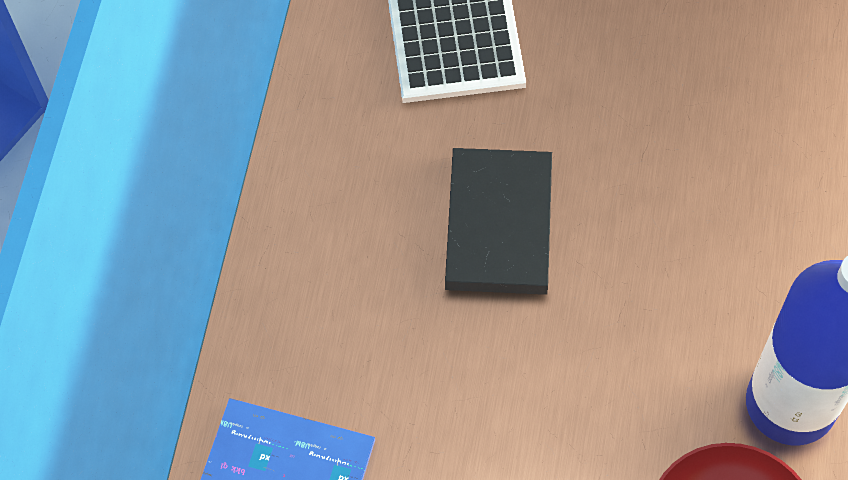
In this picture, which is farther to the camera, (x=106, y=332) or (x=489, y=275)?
(x=106, y=332)

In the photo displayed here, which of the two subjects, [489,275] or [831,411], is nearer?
[831,411]

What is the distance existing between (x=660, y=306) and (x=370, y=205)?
0.309m

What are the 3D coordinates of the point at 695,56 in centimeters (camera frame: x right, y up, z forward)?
(28.6, 19.3, 178.2)

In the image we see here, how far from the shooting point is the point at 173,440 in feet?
7.250

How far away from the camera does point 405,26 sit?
1.789 metres

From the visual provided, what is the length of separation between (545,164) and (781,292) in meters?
0.266

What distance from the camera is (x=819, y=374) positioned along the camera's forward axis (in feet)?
4.695

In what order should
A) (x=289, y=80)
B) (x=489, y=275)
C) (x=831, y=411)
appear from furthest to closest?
1. (x=289, y=80)
2. (x=489, y=275)
3. (x=831, y=411)

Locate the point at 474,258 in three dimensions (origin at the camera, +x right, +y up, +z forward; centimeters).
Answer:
(5.0, -1.8, 166.4)

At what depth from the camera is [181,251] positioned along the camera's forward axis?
209.2 cm

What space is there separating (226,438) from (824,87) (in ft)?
2.346

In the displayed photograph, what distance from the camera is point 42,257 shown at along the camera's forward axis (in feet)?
5.127

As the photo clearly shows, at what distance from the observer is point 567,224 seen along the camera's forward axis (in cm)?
170.3

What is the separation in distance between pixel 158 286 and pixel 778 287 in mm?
746

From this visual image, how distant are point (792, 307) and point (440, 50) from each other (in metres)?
0.536

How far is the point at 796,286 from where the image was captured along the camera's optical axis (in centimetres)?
140.8

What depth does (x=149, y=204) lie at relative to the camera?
1908 millimetres

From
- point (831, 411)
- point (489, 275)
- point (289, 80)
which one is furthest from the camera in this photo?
point (289, 80)

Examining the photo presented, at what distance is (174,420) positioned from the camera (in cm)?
219.8

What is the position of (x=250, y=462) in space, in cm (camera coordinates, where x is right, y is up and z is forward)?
(-16.4, -21.0, 159.5)

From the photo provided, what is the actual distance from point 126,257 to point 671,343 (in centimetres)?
60.6
